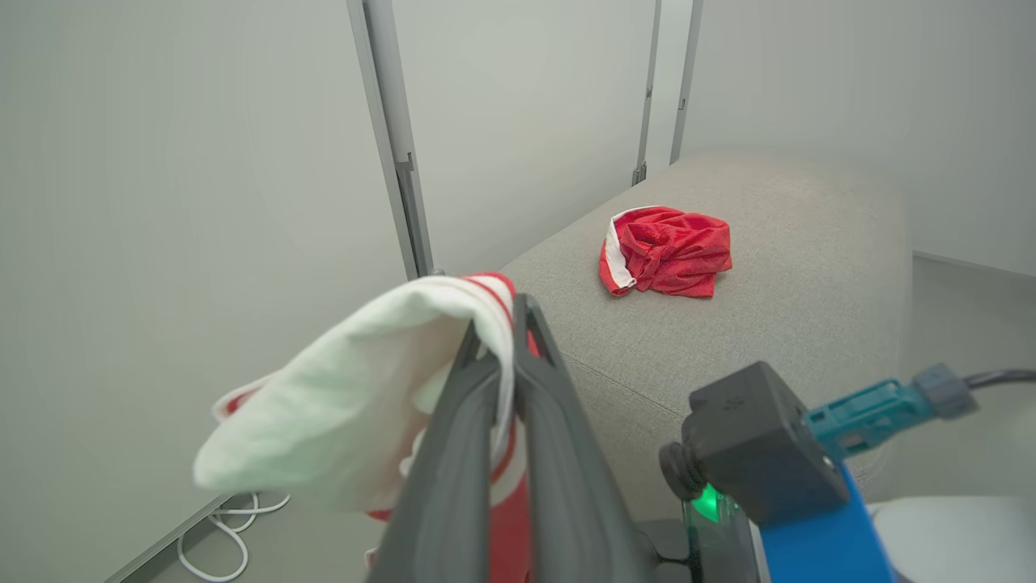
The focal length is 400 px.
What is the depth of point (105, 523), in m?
0.51
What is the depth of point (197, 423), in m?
0.57
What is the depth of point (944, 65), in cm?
93.6
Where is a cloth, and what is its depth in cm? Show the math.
Position in the image: (667, 245)
Opposite edges: (601, 250), (730, 252)
Span in the image = √((730 - 601)² + (252 - 250)²) = 129 px
Real span ≈ 16.9 cm
Distance = focal length × real span / span in the image = 400 × 16.9 / 129 = 52.4 cm
